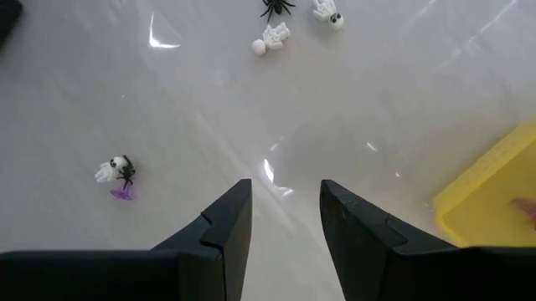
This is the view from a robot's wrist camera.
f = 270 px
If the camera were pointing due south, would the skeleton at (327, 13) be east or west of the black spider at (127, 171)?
west
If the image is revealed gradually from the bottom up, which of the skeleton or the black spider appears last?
the skeleton
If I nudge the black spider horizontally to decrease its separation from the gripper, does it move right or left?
right
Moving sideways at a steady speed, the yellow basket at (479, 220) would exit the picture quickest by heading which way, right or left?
right
